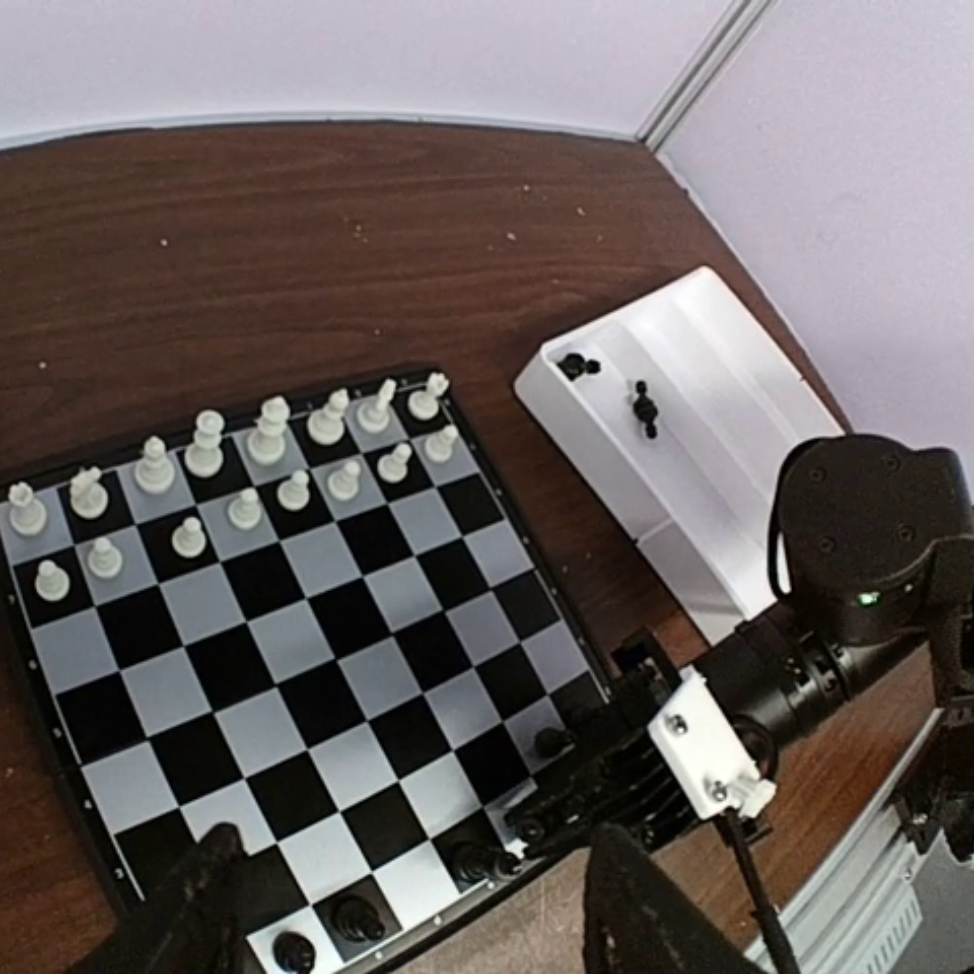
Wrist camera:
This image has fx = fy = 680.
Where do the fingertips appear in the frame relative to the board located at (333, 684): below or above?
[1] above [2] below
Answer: 2
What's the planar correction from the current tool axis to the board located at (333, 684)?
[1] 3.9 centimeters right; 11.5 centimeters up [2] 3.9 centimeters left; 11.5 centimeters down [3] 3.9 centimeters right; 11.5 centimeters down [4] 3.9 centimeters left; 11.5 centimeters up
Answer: 2
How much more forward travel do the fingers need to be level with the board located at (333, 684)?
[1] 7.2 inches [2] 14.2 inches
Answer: 1
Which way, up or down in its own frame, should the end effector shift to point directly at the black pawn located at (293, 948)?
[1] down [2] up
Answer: 1
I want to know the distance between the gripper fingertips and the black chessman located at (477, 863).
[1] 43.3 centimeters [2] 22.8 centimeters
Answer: 2
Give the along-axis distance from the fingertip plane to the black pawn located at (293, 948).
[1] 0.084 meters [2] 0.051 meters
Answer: 1
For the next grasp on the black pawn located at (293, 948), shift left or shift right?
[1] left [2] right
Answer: 1
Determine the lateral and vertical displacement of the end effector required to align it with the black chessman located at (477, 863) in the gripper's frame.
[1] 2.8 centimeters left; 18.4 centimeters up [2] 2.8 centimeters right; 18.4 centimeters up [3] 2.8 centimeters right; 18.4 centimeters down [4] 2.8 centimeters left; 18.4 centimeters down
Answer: 3
